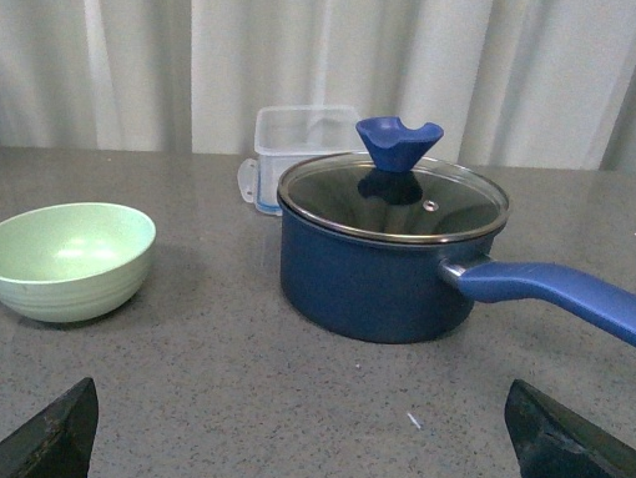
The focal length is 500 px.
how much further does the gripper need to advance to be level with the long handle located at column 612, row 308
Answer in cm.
12.0 cm
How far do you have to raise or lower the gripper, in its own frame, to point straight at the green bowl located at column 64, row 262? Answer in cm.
down: 13.4 cm
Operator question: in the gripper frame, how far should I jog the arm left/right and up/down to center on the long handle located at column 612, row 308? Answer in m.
right: 0.163 m / down: 0.058 m
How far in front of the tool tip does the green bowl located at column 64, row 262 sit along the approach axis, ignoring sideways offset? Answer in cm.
30.6 cm
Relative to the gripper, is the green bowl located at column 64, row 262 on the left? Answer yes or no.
yes
